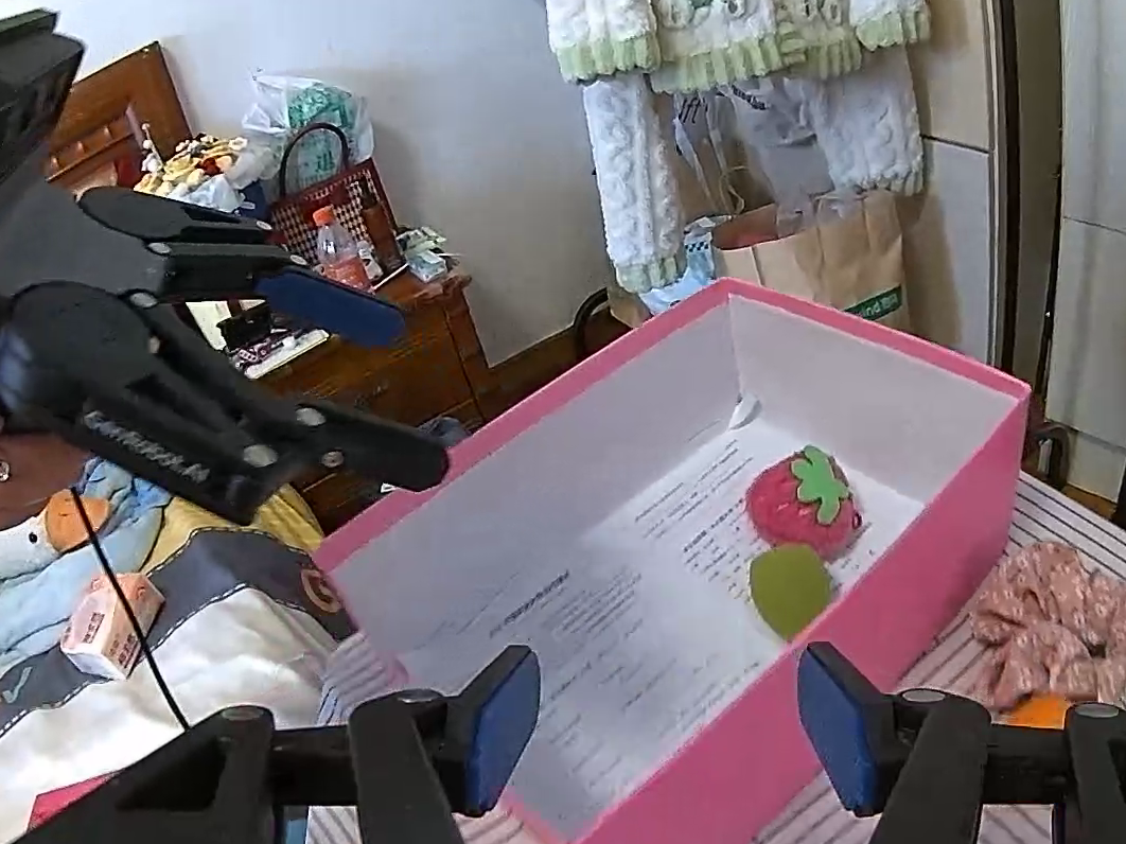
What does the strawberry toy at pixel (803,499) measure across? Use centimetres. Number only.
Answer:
5.5
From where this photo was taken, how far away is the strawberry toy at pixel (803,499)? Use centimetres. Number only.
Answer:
41.0
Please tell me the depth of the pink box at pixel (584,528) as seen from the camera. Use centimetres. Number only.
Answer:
46.6
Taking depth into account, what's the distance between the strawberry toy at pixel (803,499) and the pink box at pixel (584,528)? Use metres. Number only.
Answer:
0.133
